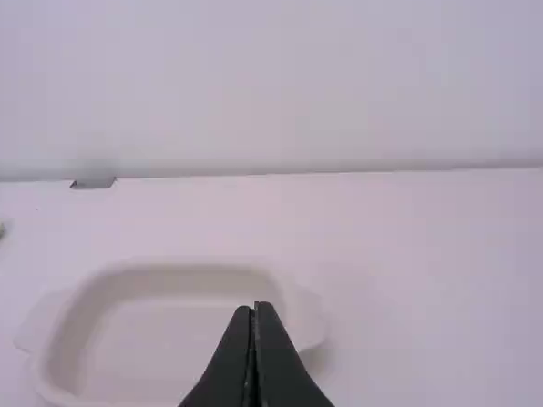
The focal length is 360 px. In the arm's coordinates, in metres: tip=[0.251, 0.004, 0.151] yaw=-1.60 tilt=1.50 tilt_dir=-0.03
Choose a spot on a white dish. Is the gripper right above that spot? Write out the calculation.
White dish: at (97, 333)
Spot straight below the gripper: below the image
Offset right in the image ≈ -0.145 m
Offset up in the image ≈ 0.149 m
Image right, in the arm's axes = (cos(yaw), sin(yaw)) = (cos(-1.60), sin(-1.60)) = (-0.029, -1.000)
Image up, in the arm's axes = (-sin(yaw), cos(yaw)) = (1.000, -0.029)
Move = offset right · image right + offset up · image up = -0.145 · (-0.029, -1.000) + 0.149 · (1.000, -0.029) = (0.153, 0.141) m
Target = tip + move = (0.251, 0.004) + (0.153, 0.141) = (0.404, 0.145) m
Distance to move = √(0.153² + 0.141²) = 0.208 m
Lined up (within 0.02 m)? 0.208 ≥ 0.02, so no
